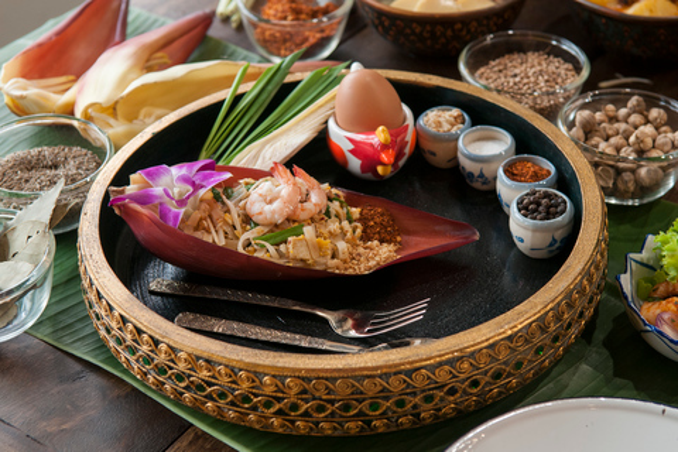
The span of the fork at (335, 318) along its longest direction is 16.6 cm.
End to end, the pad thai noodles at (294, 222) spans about 13.7 cm.
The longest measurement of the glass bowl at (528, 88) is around 10.8 cm.
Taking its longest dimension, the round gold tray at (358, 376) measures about 28.3 cm.
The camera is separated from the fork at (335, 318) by 62.3 cm.
